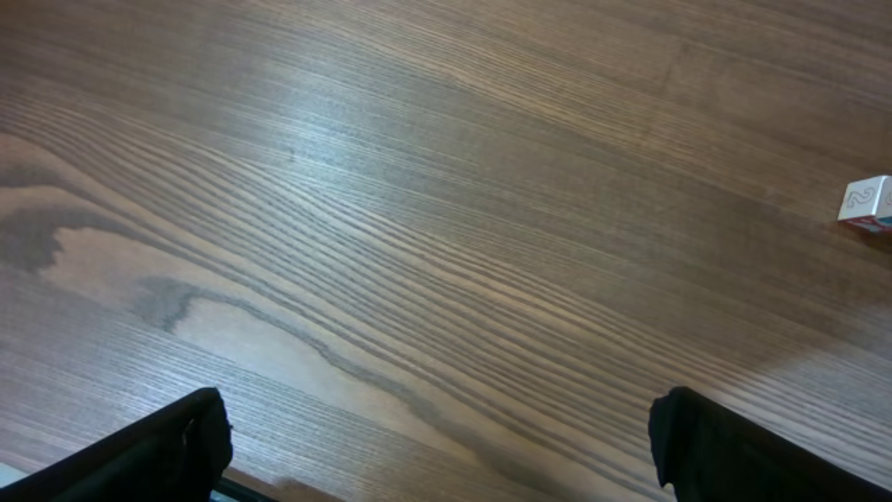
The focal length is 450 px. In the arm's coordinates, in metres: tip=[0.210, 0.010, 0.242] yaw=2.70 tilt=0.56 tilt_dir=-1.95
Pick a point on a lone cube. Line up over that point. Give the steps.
Lone cube: pixel (869, 202)
Spot straight below the gripper: (459, 328)
Gap right in the picture ≈ 0.290 m
Gap up in the picture ≈ 0.092 m
Picture right, in the arm's axes = (cos(yaw), sin(yaw)) = (cos(2.70), sin(2.70)) = (-0.904, 0.427)
Picture up, in the arm's axes = (-sin(yaw), cos(yaw)) = (-0.427, -0.904)
Move = gap right × picture right + gap up × picture up = 0.290 × (-0.904, 0.427) + 0.092 × (-0.427, -0.904) = (-0.301, 0.041) m
Goal = tip + move = (0.210, 0.010) + (-0.301, 0.041) = (-0.091, 0.051) m
Length of the move = √((-0.301)² + 0.041²) = 0.304 m
Lined up to begin with (within 0.02 m)? 0.304 ≥ 0.02, so no
